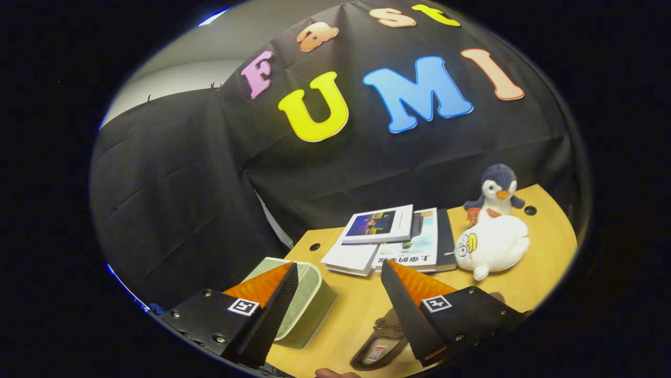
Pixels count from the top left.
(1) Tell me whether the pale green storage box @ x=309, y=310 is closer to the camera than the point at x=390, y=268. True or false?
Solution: false
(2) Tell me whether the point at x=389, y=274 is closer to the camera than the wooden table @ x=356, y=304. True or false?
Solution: true
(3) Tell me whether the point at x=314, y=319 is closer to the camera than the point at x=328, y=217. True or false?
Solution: true
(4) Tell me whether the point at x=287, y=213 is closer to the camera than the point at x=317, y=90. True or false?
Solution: false
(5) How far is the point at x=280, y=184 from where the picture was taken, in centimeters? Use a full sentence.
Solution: Looking through the camera, the point at x=280, y=184 is about 96.2 centimetres away.
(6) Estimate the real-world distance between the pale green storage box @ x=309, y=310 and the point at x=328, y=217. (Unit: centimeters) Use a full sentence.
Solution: In the real scene, the pale green storage box @ x=309, y=310 and the point at x=328, y=217 are separated by 61.7 centimetres, point to point.
